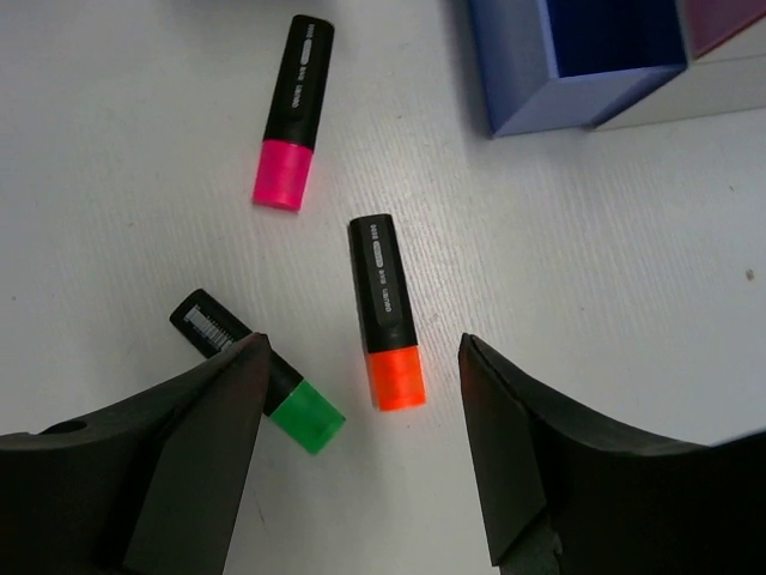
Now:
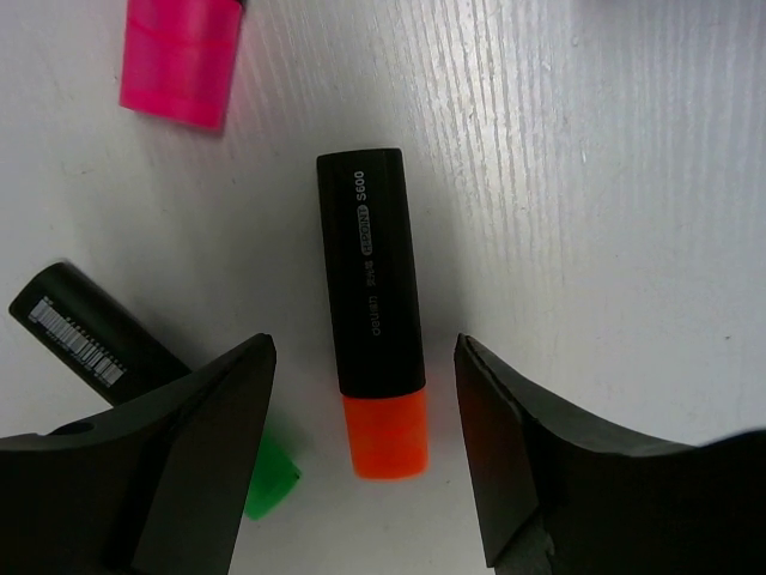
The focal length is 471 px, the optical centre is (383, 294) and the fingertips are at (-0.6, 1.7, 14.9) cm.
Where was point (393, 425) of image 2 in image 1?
[399, 368]
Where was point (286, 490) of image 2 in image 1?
[336, 429]
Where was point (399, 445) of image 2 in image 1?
[403, 383]
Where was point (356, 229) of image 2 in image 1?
[373, 254]
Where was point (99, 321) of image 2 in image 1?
[223, 319]
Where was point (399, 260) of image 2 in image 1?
[397, 269]
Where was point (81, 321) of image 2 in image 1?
[215, 318]
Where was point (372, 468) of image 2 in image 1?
[389, 400]
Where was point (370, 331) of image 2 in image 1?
[384, 309]
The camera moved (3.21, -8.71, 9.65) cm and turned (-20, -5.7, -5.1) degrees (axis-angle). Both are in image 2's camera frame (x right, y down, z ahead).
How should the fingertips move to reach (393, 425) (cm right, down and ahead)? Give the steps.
Match in image 1: (399, 368)
Lens distortion: small
With the camera's turn undone = (399, 368) rotated by (20, 5.7, 5.1) degrees = (448, 205)
Disparity in y = 205 - 425 = -220 px
Pixels from centre = 205 - 294 = -89 px
Depth = (focal length * move down - pixels from centre * move ahead) / disparity = (471 * (-8.71) - (-89) * 9.65) / (-220) = (-4102.41 - (-858.85)) / (-220) = -3243.56 / (-220) = 14.7 cm
Right of the camera = (x - centre x) * depth / focal length = (393 - 383) * 14.7 / 471 = 0.3 cm
Down from the camera = (y - centre y) * depth / focal length = (425 - 294) * 14.7 / 471 = 4.1 cm
From the fingertips = (right, down, depth) - fingertips = (0.3, 4.1, 14.7) - (-0.6, 1.7, 14.9) = (0.9, 2.4, -0.2) cm
Between the fingers? maybe
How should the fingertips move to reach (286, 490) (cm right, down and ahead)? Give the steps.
Match in image 1: (336, 429)
Lens distortion: small
With the camera's turn undone = (336, 429) rotated by (20, 5.7, 5.1) degrees = (380, 258)
Disparity in y = 258 - 490 = -232 px
Pixels from centre = 258 - 294 = -36 px
Depth = (focal length * move down - pixels from centre * move ahead) / disparity = (471 * (-8.71) - (-36) * 9.65) / (-232) = (-4102.41 - (-347.4)) / (-232) = -3755.01 / (-232) = 16.2 cm
Right of the camera = (x - centre x) * depth / focal length = (286 - 383) * 16.2 / 471 = -3.3 cm
Down from the camera = (y - centre y) * depth / focal length = (490 - 294) * 16.2 / 471 = 6.7 cm
From the fingertips = (right, down, depth) - fingertips = (-3.3, 6.7, 16.2) - (-0.6, 1.7, 14.9) = (-2.7, 5.0, 1.3) cm
Between the fingers? no
